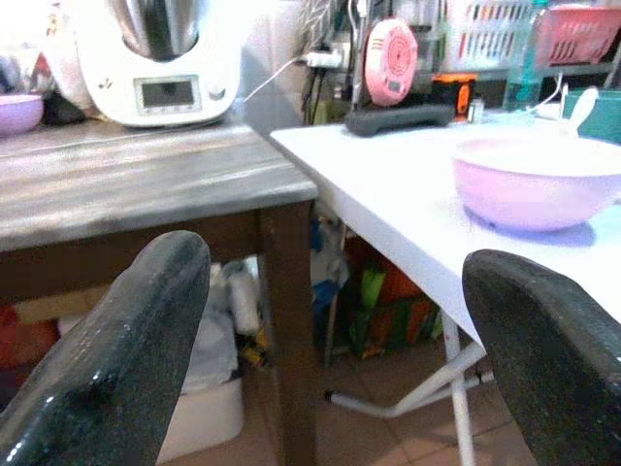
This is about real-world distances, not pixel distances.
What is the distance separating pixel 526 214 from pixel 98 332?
0.993ft

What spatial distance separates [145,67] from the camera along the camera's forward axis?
73.0 cm

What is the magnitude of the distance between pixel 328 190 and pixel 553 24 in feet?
2.442

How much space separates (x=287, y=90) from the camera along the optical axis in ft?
3.574

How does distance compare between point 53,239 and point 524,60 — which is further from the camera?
point 524,60

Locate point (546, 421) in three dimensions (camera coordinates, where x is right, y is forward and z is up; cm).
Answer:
(4.2, 7.0, -3.4)

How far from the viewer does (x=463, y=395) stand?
2.038 ft

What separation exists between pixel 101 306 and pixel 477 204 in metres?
0.299

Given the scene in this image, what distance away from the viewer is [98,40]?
727 mm

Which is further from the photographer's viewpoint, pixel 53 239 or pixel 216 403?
pixel 216 403

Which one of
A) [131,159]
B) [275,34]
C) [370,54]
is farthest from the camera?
[275,34]

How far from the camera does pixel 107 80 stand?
2.327 feet

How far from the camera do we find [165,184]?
0.469 metres

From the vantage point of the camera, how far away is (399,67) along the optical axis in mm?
731

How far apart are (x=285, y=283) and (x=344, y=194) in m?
0.155

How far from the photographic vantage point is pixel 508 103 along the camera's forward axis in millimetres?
843

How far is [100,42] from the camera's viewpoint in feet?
2.387

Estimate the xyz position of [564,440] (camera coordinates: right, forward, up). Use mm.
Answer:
(42, 66, -35)

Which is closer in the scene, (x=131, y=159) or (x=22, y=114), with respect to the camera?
(x=131, y=159)

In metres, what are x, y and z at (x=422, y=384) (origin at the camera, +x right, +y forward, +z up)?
(0.191, 0.690, -0.268)

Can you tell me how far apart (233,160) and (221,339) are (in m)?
0.484

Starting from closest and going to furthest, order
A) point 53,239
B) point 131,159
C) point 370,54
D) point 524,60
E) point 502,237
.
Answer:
1. point 502,237
2. point 53,239
3. point 131,159
4. point 370,54
5. point 524,60
